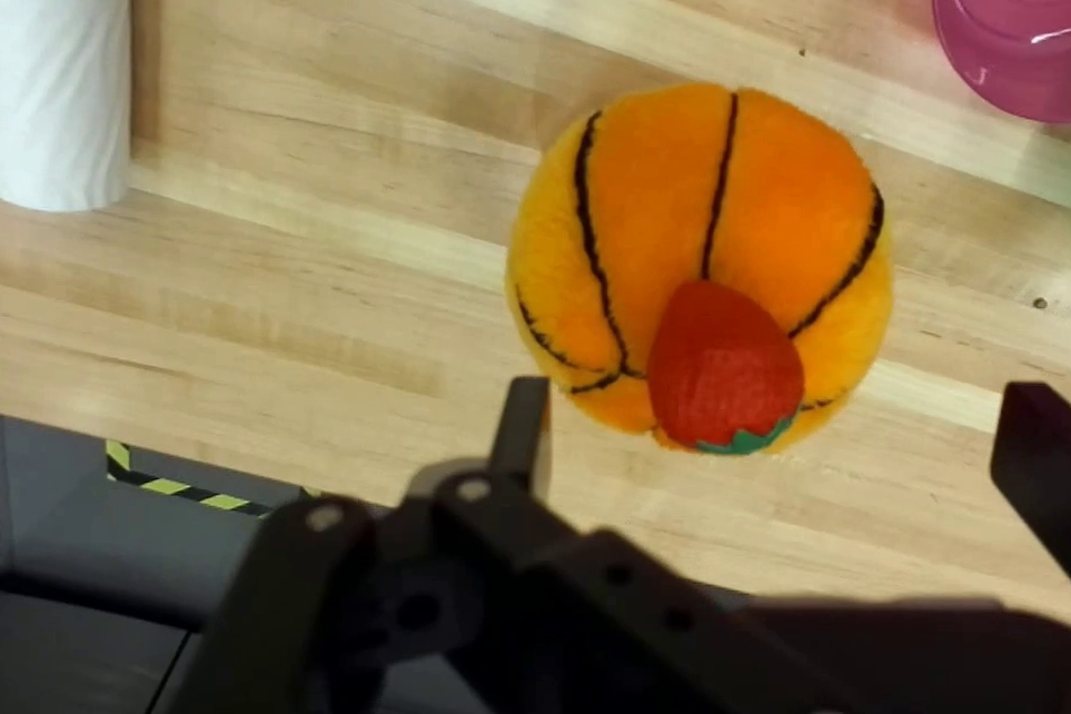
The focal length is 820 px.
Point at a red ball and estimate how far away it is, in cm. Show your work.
Pixel: (724, 366)
Endpoints: (712, 281), (734, 443)
Size in the image = √((734 − 712)² + (443 − 281)²) = 163 px
True size ≈ 4.7 cm
Distance = focal length × true size / size in the image = 820 × 4.7 / 163 = 23.6 cm
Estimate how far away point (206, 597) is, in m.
2.13
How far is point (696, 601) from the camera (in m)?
0.09
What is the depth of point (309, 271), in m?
0.41
